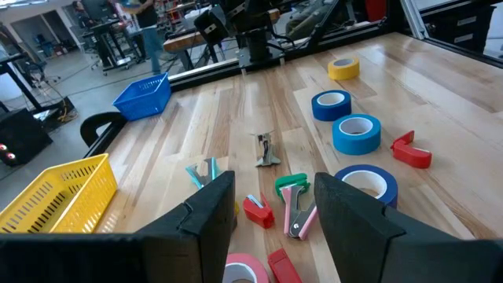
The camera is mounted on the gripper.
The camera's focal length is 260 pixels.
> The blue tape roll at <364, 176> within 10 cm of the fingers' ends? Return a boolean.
False
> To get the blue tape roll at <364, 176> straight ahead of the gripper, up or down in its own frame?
Down
